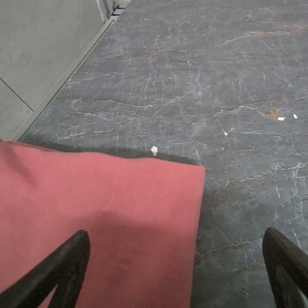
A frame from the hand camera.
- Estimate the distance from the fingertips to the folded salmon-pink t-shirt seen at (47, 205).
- About 0.10 metres.
